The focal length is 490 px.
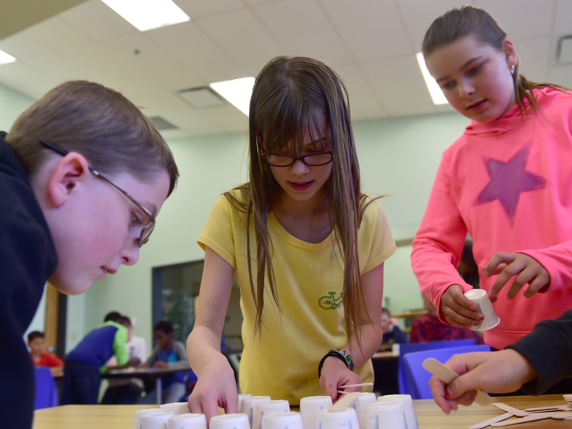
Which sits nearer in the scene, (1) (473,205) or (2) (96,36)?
(1) (473,205)

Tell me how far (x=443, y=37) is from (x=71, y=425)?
1279 mm

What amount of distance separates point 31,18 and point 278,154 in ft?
9.81

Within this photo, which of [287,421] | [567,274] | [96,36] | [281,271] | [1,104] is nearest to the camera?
[287,421]

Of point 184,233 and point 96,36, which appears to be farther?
point 184,233

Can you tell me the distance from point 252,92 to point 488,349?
3.76 feet

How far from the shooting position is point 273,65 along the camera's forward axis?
1.19 meters

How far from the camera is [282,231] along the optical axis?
4.12ft

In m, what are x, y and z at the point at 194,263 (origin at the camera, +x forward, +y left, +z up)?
(6.79, 1.25, -0.68)

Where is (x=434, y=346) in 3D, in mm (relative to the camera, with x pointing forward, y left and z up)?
(2777, -844, -750)

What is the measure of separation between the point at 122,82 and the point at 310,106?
14.6 feet

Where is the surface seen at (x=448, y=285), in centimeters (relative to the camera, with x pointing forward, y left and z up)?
(116, -39, -17)

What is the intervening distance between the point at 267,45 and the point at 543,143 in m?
3.51

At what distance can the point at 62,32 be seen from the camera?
425 cm

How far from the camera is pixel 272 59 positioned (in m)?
1.22

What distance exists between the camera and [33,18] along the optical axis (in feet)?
10.8

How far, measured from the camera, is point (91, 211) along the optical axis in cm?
67

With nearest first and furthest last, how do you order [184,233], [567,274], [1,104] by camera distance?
1. [567,274]
2. [1,104]
3. [184,233]

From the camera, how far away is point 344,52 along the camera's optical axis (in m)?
4.49

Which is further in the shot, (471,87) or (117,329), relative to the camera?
(117,329)

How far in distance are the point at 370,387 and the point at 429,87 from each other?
15.9ft

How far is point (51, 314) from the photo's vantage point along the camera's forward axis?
6851 mm

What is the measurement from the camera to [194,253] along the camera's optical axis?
689 cm
